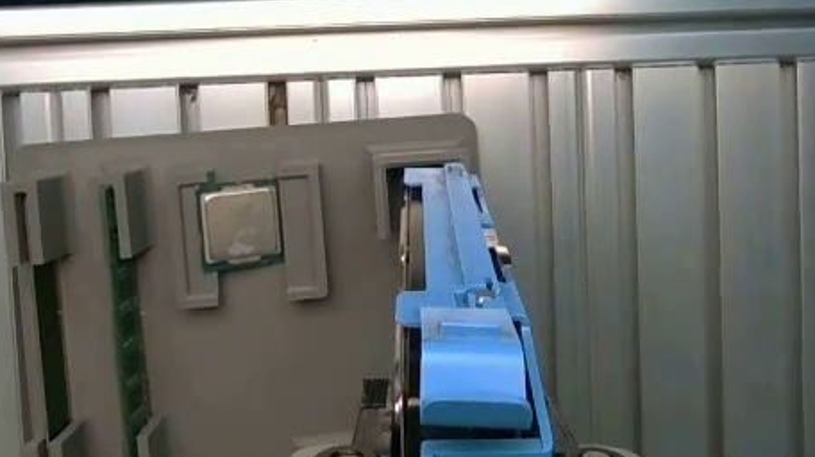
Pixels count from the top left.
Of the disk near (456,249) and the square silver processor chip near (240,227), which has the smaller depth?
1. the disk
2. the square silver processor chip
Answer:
1
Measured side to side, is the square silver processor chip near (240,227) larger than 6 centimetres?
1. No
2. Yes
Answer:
1
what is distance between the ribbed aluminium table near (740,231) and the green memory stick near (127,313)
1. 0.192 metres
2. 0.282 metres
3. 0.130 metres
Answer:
2
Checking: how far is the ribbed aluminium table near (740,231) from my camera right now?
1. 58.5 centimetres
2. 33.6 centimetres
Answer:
2
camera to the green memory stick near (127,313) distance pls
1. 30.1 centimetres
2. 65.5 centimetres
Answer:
1
